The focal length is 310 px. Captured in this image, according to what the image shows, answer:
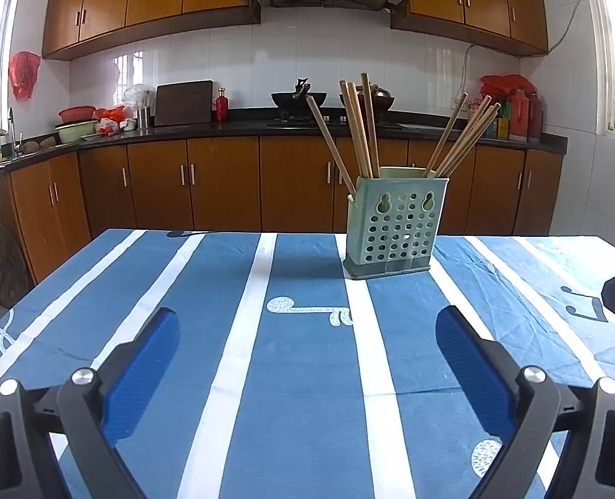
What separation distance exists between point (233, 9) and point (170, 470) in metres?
1.94

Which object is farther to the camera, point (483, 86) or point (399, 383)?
point (483, 86)

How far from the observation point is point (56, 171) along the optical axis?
49.71 inches

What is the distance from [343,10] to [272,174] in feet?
4.19

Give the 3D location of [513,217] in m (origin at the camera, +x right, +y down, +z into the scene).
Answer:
(1.292, -0.177, 1.631)

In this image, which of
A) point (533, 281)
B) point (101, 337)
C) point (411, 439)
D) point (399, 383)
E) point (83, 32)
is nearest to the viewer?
point (411, 439)

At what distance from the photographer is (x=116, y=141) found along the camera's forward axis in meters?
1.42

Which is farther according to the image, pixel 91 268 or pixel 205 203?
pixel 205 203

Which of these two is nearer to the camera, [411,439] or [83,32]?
[411,439]

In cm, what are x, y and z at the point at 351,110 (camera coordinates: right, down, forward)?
(4.6, -14.4, 29.9)

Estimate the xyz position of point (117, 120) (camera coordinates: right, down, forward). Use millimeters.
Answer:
(-1368, -894, 1778)

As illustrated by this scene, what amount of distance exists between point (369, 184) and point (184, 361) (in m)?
0.29

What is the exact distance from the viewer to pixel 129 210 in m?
1.59

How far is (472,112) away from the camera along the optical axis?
1.81 meters

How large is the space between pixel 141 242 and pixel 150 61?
1.97 meters

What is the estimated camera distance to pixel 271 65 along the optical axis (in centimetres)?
177.8

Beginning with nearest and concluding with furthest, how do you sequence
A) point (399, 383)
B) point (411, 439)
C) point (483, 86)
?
point (411, 439)
point (399, 383)
point (483, 86)

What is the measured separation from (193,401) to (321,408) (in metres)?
0.11

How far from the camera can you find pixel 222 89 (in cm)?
180.5

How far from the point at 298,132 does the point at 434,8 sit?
3.775ft

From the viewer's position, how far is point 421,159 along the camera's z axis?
1499 mm

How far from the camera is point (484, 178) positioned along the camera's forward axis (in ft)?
5.03

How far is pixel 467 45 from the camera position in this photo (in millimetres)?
1679
